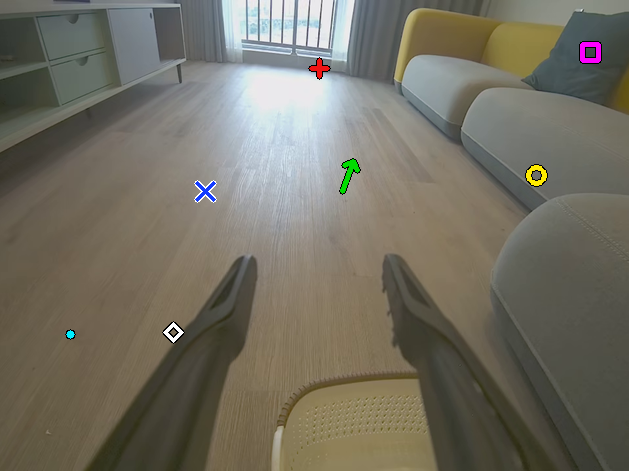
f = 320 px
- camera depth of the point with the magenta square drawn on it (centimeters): 132
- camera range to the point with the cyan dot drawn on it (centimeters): 64
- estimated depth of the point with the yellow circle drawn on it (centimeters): 108
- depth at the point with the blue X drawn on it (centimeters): 111
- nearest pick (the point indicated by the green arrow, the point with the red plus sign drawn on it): point indicated by the green arrow
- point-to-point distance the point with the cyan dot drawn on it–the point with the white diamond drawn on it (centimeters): 20
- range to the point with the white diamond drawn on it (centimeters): 66
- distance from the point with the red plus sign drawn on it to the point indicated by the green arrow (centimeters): 229
